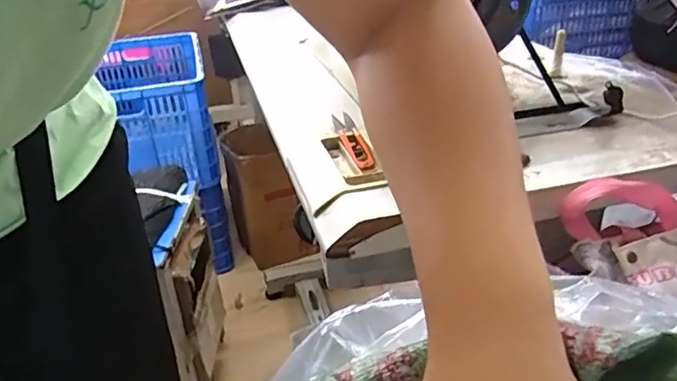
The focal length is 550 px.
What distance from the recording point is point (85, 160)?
50.1 cm

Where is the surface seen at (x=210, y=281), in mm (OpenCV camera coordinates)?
(-276, 196, 1192)

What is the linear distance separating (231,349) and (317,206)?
0.903 m

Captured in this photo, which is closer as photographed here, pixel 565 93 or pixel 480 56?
pixel 480 56

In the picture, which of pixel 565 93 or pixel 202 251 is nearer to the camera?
pixel 565 93

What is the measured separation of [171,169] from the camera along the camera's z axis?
1.159 meters

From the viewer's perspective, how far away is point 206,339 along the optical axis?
1.136 meters

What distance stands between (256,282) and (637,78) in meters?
1.075

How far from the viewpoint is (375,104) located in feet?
1.058

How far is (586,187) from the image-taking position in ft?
1.681

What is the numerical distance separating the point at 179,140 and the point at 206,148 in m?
0.067

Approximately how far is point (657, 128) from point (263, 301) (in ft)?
3.532

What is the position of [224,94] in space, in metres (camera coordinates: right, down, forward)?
(-0.465, -0.396, 2.264)

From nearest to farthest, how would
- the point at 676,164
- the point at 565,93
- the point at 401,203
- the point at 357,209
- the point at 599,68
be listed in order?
1. the point at 401,203
2. the point at 357,209
3. the point at 676,164
4. the point at 565,93
5. the point at 599,68

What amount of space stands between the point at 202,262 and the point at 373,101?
0.879m

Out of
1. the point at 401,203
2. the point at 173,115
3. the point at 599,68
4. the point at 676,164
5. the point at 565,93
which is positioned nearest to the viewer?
the point at 401,203

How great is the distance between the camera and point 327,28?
33.7 cm

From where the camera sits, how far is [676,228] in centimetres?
55.4

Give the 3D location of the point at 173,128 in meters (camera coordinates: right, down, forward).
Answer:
(-0.399, -0.149, 1.334)

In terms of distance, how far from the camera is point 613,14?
1.650 meters

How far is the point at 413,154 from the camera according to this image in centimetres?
29.3

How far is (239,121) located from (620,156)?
1.779 meters

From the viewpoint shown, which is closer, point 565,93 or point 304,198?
point 304,198
